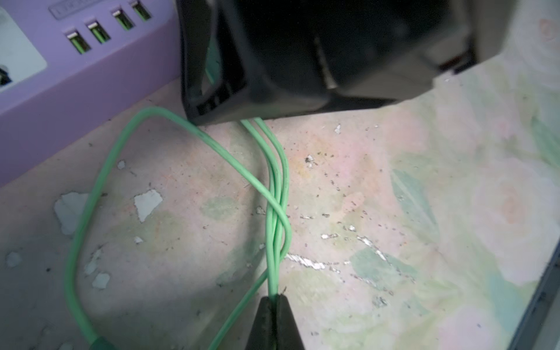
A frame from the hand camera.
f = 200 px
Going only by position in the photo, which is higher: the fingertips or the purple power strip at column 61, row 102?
the purple power strip at column 61, row 102
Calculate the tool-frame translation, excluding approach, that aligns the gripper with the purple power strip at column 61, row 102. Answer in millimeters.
left by 93 mm, then up by 80 mm
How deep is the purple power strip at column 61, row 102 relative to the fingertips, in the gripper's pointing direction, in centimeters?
3.0 cm
